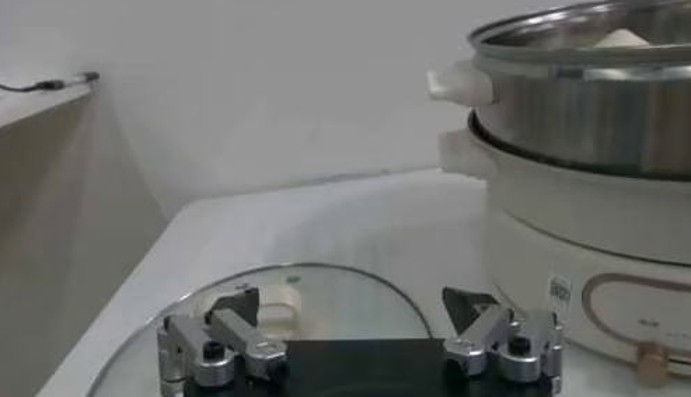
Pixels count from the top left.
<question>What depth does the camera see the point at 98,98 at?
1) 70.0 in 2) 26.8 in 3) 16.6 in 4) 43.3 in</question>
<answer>2)</answer>
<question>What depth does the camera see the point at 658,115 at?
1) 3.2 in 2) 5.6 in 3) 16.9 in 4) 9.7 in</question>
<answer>4)</answer>
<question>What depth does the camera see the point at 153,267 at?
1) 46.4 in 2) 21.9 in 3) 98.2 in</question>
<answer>2)</answer>
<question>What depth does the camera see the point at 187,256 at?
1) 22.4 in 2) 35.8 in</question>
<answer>1)</answer>
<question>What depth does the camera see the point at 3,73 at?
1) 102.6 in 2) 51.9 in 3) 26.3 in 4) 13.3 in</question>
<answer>3)</answer>
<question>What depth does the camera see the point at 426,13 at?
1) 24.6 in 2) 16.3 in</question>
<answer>1)</answer>
